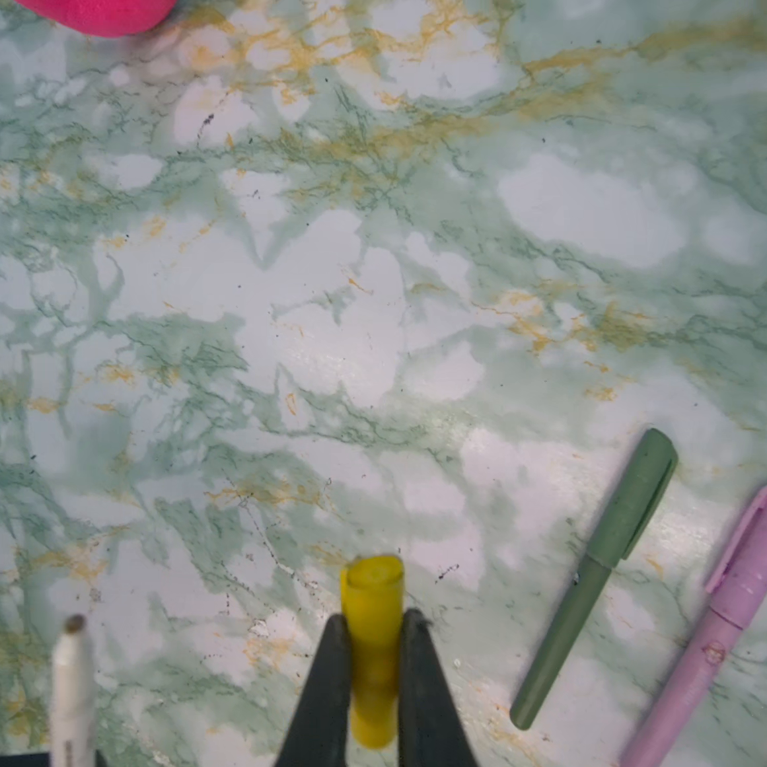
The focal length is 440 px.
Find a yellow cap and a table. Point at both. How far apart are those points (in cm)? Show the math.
Yellow cap: pixel (373, 586), depth ~ 8.5 cm
Table: pixel (314, 308), depth ~ 24.9 cm
Difference in the image plane ~ 8.3 cm
Depth difference = 24.9 - 8.5 = 16.4 cm
Straight-line distance = sqrt(difference in the image plane**2 + depth difference**2) = sqrt(8.3**2 + 16.4**2) = 18.4 cm
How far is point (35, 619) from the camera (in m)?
0.30
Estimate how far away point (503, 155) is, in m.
0.22
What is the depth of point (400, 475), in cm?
22.9
